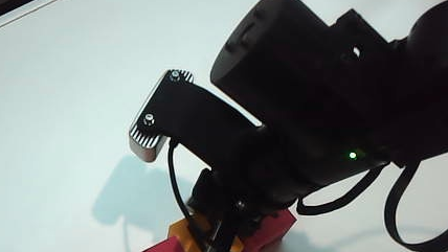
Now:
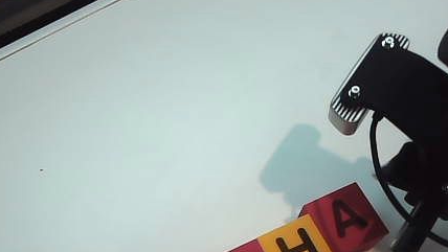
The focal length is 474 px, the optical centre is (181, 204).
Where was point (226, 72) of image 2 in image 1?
[103, 100]
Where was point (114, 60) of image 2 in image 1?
out of view
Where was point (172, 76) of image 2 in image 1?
[49, 105]
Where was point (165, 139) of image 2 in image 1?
[45, 166]
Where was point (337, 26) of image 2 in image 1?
[202, 56]
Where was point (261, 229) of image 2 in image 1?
[143, 246]
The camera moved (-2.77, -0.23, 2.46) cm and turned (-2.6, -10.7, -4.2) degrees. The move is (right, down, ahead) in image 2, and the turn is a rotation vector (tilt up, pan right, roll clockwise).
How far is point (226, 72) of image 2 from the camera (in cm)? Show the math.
Match in image 1: (103, 100)
Lens distortion: small
Corrected for the turn = (103, 100) rotated by (2.6, 10.7, 4.2) degrees = (200, 76)
Shift in x = 200 - 226 = -26 px
Pixels from centre = 200 - 181 = 19 px
Depth = (focal length × move right - pixels from centre × move ahead) / shift = (474 × (-2.77) - 19 × 2.46) / (-26) = (-1312.98 - 46.74) / (-26) = -1359.72 / (-26) = 52.3 cm
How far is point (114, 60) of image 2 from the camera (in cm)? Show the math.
Match in image 1: out of view, so can't triangulate
Estimated depth ≈ 53.1 cm
